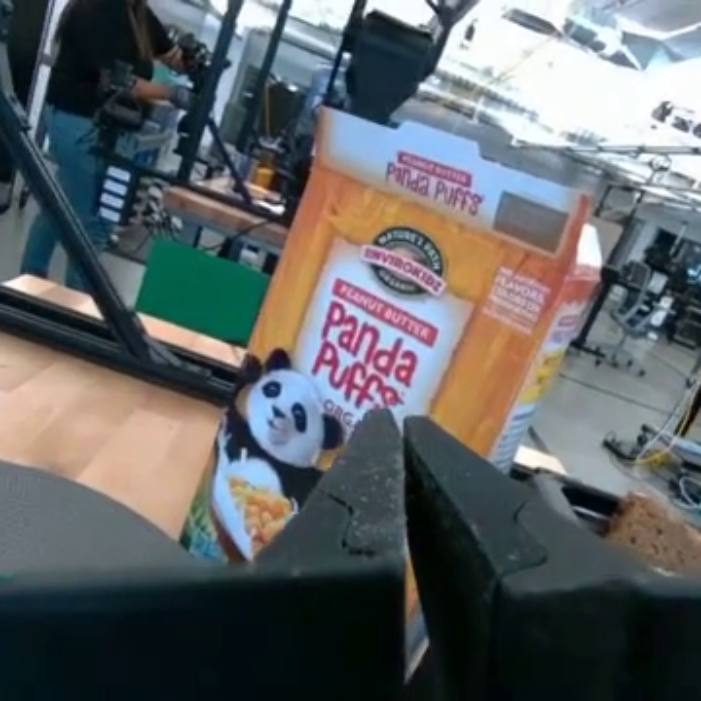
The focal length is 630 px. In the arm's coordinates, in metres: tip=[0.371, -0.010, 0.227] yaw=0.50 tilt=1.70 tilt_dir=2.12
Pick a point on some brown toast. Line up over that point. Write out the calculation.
Brown toast: at (661, 524)
Going straight down, the gripper lands: below the image
Gap right in the image ≈ 0.178 m
Gap up in the image ≈ 0.183 m
Image right, in the arm's axes = (cos(yaw), sin(yaw)) = (cos(0.50), sin(0.50)) = (0.878, 0.479)
Image up, in the arm's axes = (-sin(yaw), cos(yaw)) = (-0.479, 0.878)
Move = gap right · image right + gap up · image up = 0.178 · (0.878, 0.479) + 0.183 · (-0.479, 0.878) = (0.069, 0.246) m
Goal = tip + move = (0.371, -0.010) + (0.069, 0.246) = (0.440, 0.236) m
Distance to move = √(0.069² + 0.246²) = 0.255 m
Lined up already (within 0.02 m)? 0.255 ≥ 0.02, so no
